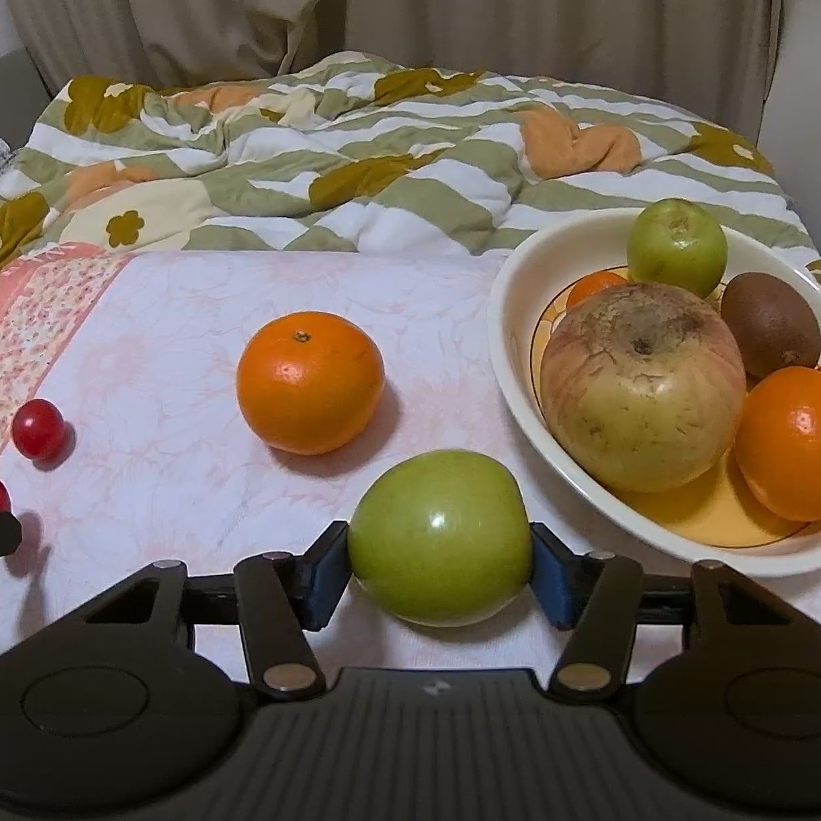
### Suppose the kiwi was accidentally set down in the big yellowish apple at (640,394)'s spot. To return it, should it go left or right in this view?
Right

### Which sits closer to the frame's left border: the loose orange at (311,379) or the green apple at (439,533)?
The loose orange

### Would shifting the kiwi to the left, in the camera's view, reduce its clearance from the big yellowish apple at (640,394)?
Yes

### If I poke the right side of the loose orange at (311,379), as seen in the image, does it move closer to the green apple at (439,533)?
No

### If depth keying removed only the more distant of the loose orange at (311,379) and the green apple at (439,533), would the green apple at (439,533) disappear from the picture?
No

